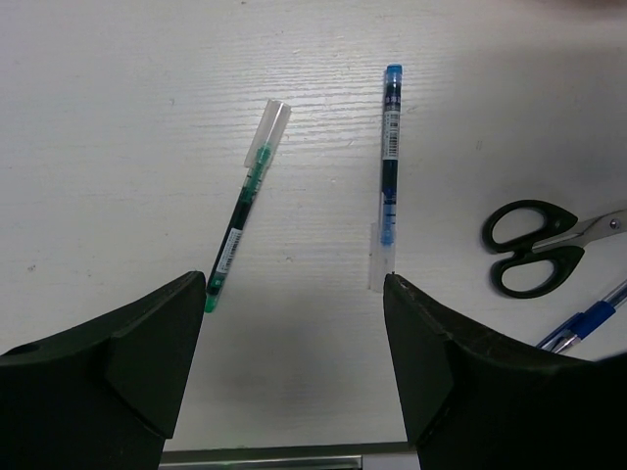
Input: Tell me which way, left or right, the TCP should go for the blue pen @ column 390, row 162. Reply in plain English.
Output: Looks like right.
Input: How far sideways must you move the gripper to be aligned with the green pen @ column 245, row 211? Round it. Reply in plain English.
Output: Best guess: 3 centimetres left.
Input: Along the approach axis only, how far from the fingertips to the blue pen @ column 390, row 162? Round it. Reply in plain English.
Output: Around 11 centimetres to go.
Input: how far do the fingers have to go forward to get to the green pen @ column 245, row 211
Round it. Reply in plain English.
Output: About 9 centimetres.
